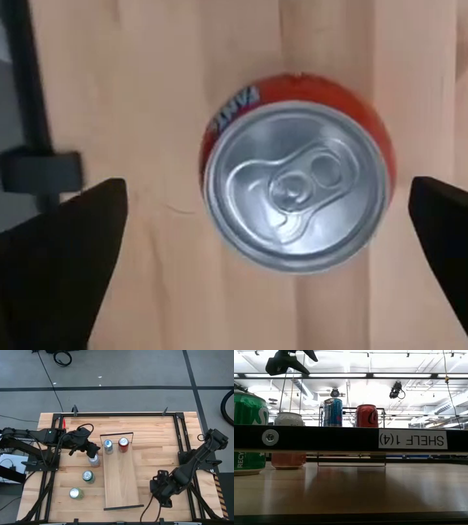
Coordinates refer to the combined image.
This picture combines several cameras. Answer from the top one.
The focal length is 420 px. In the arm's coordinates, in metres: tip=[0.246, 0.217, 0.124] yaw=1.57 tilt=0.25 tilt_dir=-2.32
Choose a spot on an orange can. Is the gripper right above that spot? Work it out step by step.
Orange can: at (295, 185)
Where the gripper would land: (278, 178)
Gap right in the picture ~ 0.005 m
Gap up in the picture ~ -0.002 m
Picture right, in the arm's axes = (cos(yaw), sin(yaw)) = (cos(1.57), sin(1.57)) = (0.001, 1.000)
Picture up, in the arm's axes = (-sin(yaw), cos(yaw)) = (-1.000, 0.001)
Move = gap right * picture right + gap up * picture up = 0.005 * (0.001, 1.000) + (-0.002) * (-1.000, 0.001) = (0.002, 0.005) m
New position = tip + move = (0.246, 0.217) + (0.002, 0.005) = (0.248, 0.222) m
Length of the move = sqrt(0.002**2 + 0.005**2) = 0.005 m
Lined up (within 0.02 m)? 0.005 < 0.02, so yes
